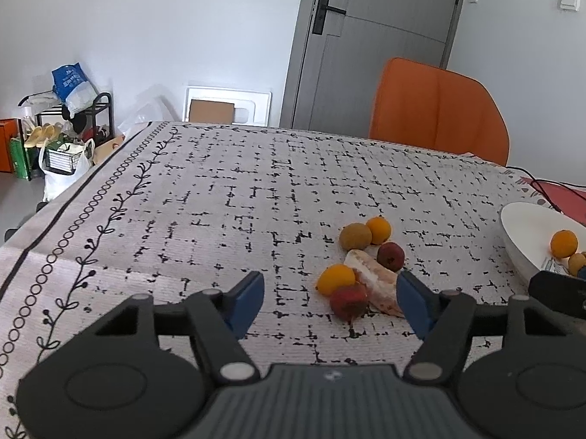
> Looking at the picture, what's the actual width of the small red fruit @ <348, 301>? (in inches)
1.0 in
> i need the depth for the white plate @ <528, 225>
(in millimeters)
350 mm
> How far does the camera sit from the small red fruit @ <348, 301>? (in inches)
8.0 in
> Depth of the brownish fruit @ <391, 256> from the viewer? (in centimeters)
25.8 cm
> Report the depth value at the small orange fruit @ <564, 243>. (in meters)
0.311 m
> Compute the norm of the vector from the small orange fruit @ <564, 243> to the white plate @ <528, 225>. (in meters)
0.054 m
